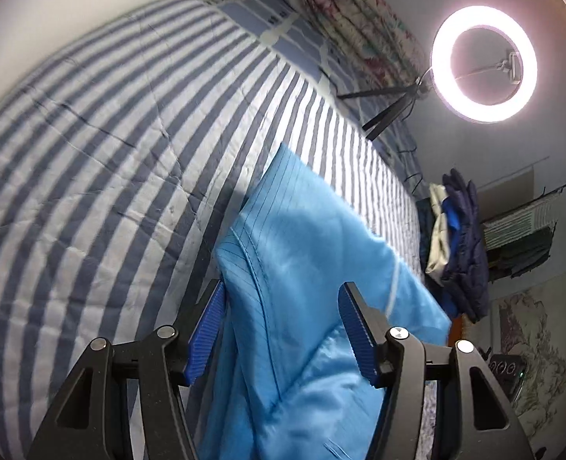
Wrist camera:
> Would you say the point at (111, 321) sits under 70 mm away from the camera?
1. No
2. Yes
1. No
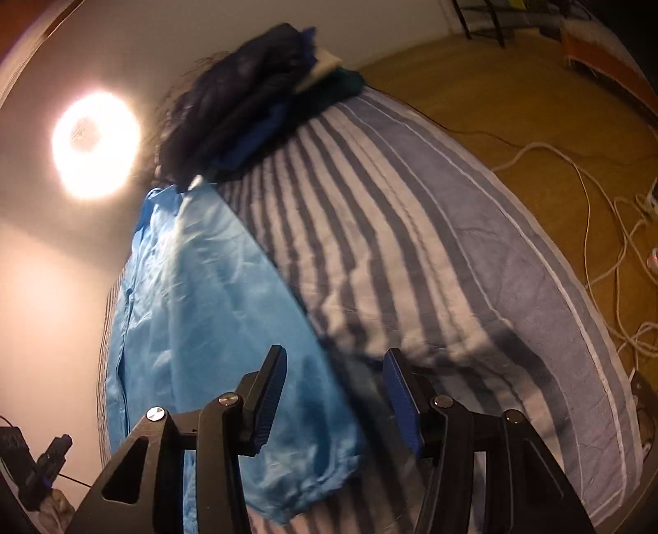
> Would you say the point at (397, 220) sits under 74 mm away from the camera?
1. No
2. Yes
1. No
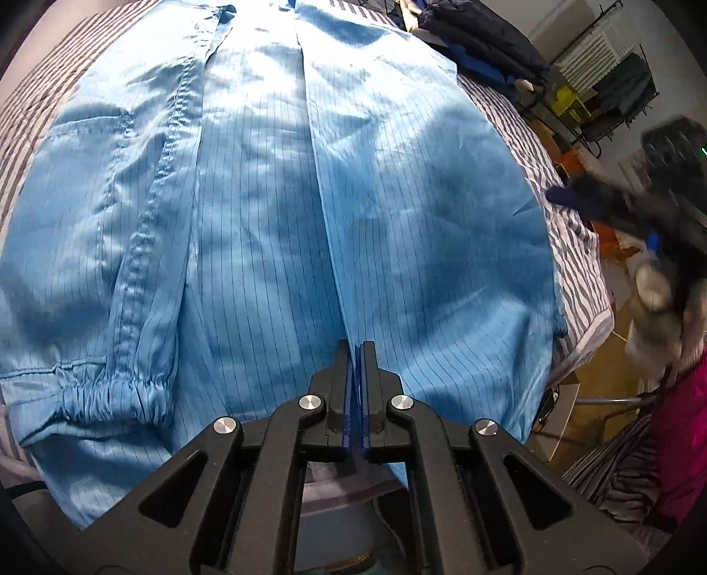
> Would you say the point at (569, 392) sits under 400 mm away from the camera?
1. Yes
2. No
2. No
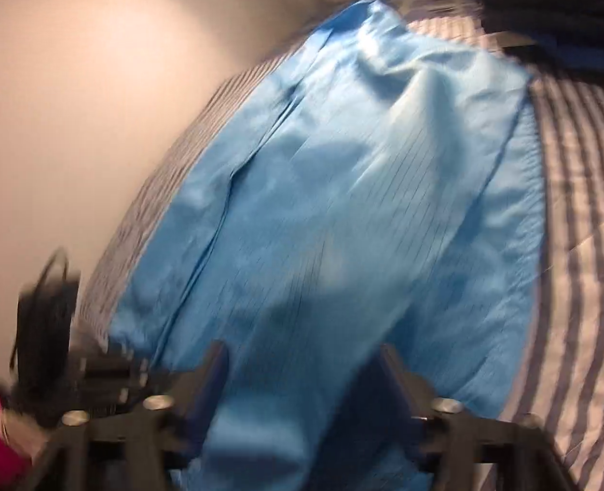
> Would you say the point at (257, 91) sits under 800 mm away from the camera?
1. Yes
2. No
1. Yes
